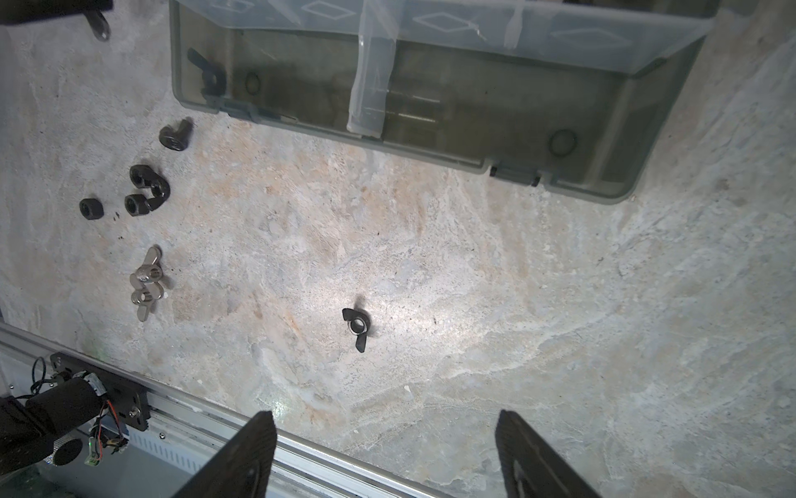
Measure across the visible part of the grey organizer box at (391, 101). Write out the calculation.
Actual span ≈ 29.2 cm
Edge pixels: (180, 101), (674, 101)
Apparent span = 674 − 180 = 494 px
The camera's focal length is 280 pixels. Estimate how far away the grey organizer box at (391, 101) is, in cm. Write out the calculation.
Depth = focal length × actual span ÷ apparent span = 280 × 29.2 ÷ 494 = 16.6 cm
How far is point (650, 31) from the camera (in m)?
0.119
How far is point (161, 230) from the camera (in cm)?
31.2
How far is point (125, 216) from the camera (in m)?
0.325
